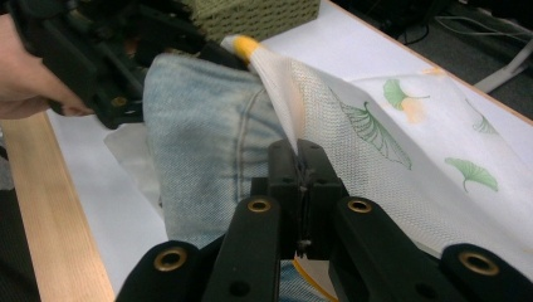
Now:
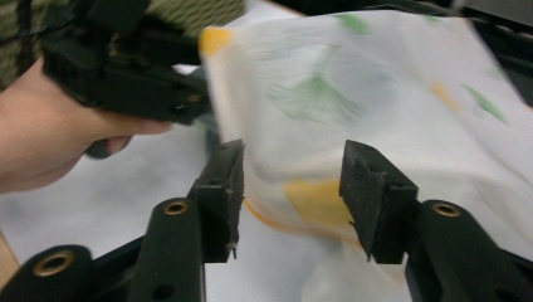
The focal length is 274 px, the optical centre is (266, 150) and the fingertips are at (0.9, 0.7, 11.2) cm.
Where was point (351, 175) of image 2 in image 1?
[438, 269]
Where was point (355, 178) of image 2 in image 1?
[439, 270]
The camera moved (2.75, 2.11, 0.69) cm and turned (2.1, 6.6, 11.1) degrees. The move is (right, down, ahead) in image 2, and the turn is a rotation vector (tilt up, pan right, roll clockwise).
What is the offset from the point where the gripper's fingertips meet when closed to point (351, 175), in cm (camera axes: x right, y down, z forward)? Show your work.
Same point in image 1: (438, 269)
Lens distortion: small
Corrected for the turn = (438, 269) rotated by (-2.1, -6.6, -11.1) degrees = (418, 242)
Disparity in x = 418 − 351 = 67 px
Pixels from centre = 418 − 266 = 152 px
Depth = (focal length × move right − pixels from centre × move ahead) / disparity = (274 × 2.75 − 152 × 0.69) / 67 = (753.5 − 104.88) / 67 = 648.62 / 67 = 9.7 cm
Right of the camera = (x − centre x) × depth / focal length = (351 − 266) × 9.7 / 274 = 3.0 cm
Down from the camera = (y − centre y) × depth / focal length = (175 − 150) × 9.7 / 274 = 0.9 cm
Offset = (right, down, depth) − fingertips = (3.0, 0.9, 9.7) − (0.9, 0.7, 11.2) = (2.1, 0.2, -1.5) cm
Is that point where the fingertips would close? maybe
